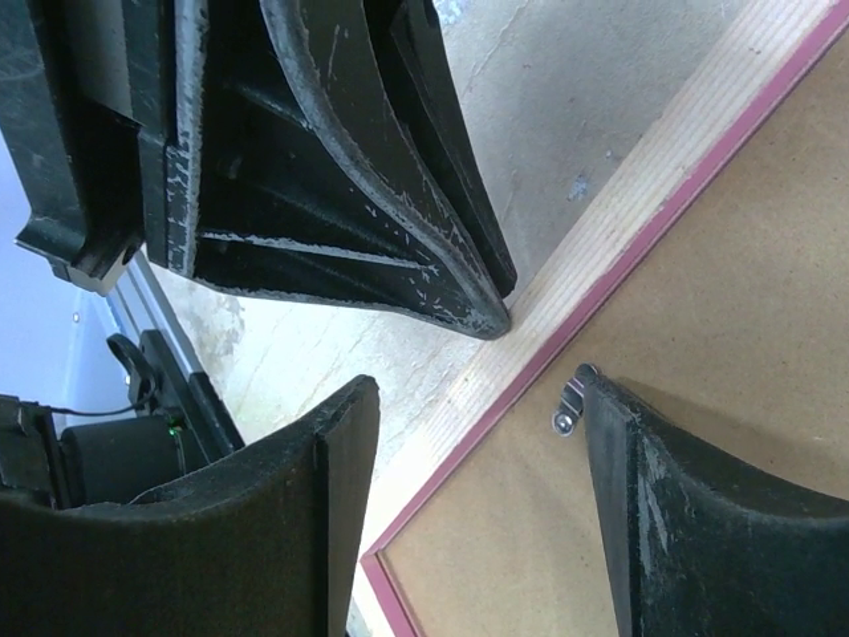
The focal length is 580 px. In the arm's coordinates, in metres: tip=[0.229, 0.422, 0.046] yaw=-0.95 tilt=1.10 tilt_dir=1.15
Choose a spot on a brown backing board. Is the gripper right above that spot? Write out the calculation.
Brown backing board: pixel (817, 324)
Where the gripper would land: (537, 380)
Error right in the image ≈ 0.070 m
Error up in the image ≈ 0.017 m
Image right, in the arm's axes = (cos(yaw), sin(yaw)) = (cos(-0.95), sin(-0.95)) = (0.582, -0.813)
Image up, in the arm's axes = (-sin(yaw), cos(yaw)) = (0.813, 0.582)
Move = error right × image right + error up × image up = 0.070 × (0.582, -0.813) + 0.017 × (0.813, 0.582) = (0.055, -0.047) m
New position = tip + move = (0.229, 0.422) + (0.055, -0.047) = (0.284, 0.375) m
Length of the move = √(0.055² + (-0.047)²) = 0.072 m
Lined up (within 0.02 m)? 0.072 ≥ 0.02, so no
